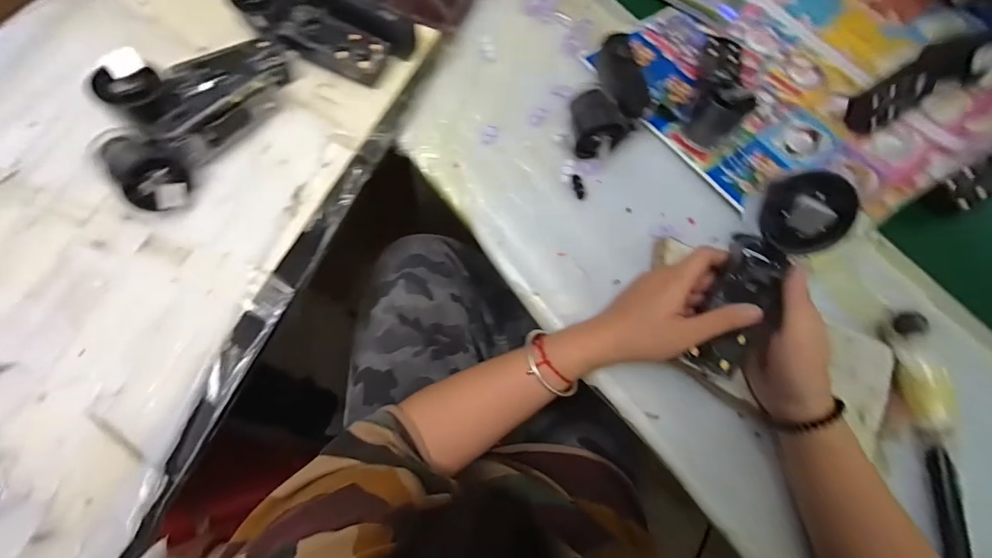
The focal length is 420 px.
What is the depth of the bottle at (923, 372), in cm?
35.6
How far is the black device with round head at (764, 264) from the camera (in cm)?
32.1
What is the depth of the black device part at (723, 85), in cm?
46.2
